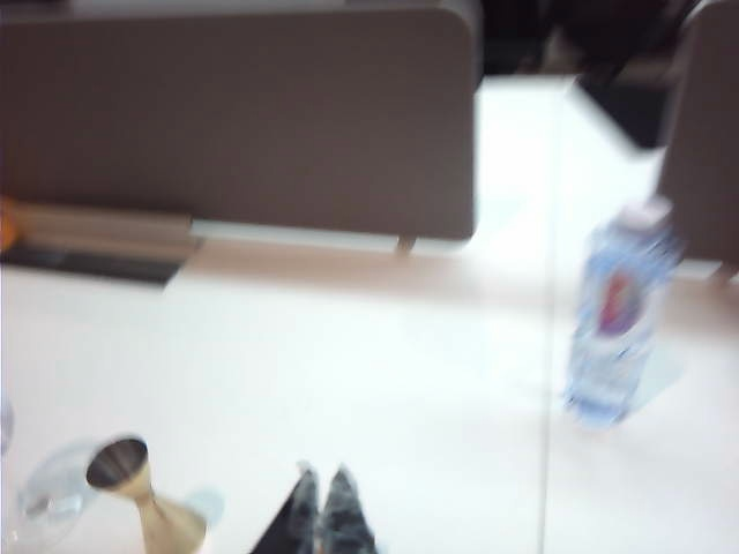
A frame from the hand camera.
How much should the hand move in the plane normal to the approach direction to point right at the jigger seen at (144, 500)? 171 millimeters to the left, 273 millimeters down
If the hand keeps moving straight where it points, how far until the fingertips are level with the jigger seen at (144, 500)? 187 millimeters
